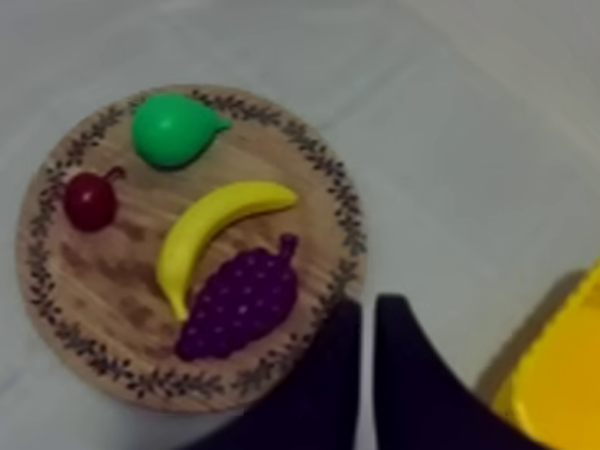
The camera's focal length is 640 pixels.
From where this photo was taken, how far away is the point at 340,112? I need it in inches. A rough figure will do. I'd say 24 in.
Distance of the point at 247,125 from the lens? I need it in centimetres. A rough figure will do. Somewhere near 59 cm.
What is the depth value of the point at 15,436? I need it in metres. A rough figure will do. Estimated at 0.46 m.
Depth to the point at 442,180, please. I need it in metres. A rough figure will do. Looks like 0.60 m.
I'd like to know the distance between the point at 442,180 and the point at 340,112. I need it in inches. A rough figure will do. About 5 in, straight-line.
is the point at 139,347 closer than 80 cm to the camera Yes.
